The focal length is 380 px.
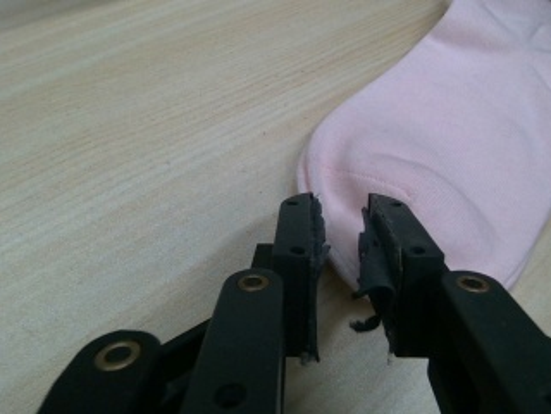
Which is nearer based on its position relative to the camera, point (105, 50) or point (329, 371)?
point (329, 371)

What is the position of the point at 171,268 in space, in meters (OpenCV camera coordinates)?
(-0.029, 0.018, 0.110)

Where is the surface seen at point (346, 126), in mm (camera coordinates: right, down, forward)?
(24, -27, 125)

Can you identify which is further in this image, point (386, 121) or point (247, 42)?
point (247, 42)

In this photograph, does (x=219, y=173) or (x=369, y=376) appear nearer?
(x=369, y=376)

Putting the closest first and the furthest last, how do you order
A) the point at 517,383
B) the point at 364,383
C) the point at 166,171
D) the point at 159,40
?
the point at 517,383
the point at 364,383
the point at 166,171
the point at 159,40

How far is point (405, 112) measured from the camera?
0.457 feet

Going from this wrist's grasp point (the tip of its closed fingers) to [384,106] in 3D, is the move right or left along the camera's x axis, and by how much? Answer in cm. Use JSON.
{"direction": "right", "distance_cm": 2.2}

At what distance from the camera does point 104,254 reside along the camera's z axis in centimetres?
10.9

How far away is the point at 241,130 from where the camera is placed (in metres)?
0.134

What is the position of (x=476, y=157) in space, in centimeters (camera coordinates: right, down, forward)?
(7.6, -1.9, 13.4)

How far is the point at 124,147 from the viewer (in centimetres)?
12.5

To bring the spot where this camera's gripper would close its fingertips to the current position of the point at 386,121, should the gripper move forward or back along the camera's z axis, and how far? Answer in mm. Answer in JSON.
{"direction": "forward", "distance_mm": 21}

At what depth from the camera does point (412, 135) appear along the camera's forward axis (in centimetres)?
13.2

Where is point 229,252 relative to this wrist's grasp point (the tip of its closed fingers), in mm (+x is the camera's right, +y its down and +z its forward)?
(-33, 6, 2)

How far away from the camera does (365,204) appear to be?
0.107 meters

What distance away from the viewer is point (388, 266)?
0.075 metres

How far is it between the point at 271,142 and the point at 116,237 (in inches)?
2.31

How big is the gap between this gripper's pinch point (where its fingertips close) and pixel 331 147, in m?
0.027

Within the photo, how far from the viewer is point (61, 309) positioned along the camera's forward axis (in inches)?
4.01

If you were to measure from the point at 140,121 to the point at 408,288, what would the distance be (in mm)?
104

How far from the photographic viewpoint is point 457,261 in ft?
0.339

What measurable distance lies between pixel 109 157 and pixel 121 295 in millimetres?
45

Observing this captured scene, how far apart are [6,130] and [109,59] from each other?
0.042m

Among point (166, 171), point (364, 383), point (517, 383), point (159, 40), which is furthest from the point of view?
point (159, 40)

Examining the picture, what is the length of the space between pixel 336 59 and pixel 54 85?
0.346 feet
